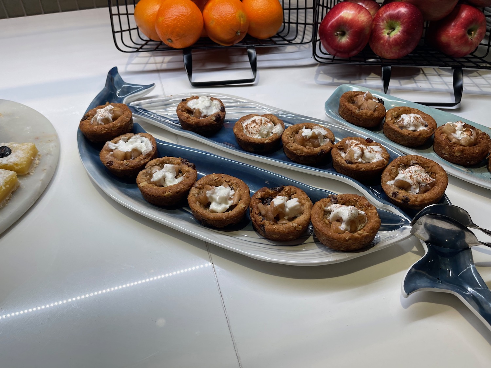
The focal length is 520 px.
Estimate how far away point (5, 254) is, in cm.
52.5
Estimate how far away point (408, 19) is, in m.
0.681
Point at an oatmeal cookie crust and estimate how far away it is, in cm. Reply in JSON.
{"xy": [409, 196], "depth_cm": 52.4}
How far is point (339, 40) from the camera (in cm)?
71.6
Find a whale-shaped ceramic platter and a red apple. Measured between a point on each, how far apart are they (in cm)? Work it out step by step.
Whale-shaped ceramic platter: pixel (242, 171), depth ≈ 57.8 cm
Red apple: pixel (457, 31), depth ≈ 69.6 cm
Difference across the image ≈ 34.2 cm
Depth difference = 69.6 - 57.8 = 11.8 cm
Straight-line distance = √(difference across the image² + depth difference²) = √(34.2² + 11.8²) = 36.2 cm
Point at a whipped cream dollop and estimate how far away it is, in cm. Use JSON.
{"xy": [412, 178], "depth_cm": 53.2}
